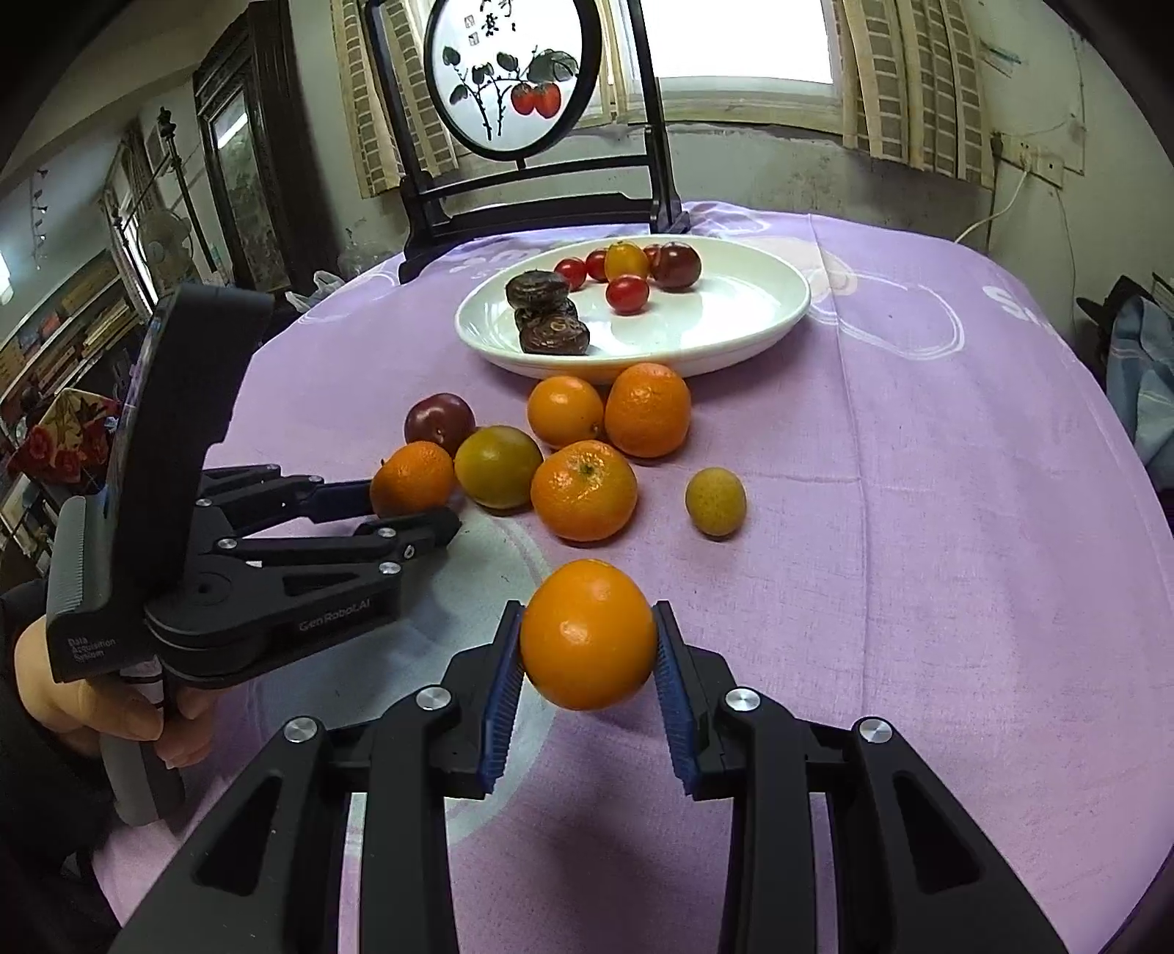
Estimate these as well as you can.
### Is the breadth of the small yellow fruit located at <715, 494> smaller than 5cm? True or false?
True.

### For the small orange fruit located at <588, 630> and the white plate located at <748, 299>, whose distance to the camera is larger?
The white plate.

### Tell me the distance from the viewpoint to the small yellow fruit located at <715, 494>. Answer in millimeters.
About 171mm.

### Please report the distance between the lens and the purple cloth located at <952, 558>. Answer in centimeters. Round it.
About 15cm.

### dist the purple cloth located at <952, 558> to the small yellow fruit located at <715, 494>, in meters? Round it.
About 0.11m.

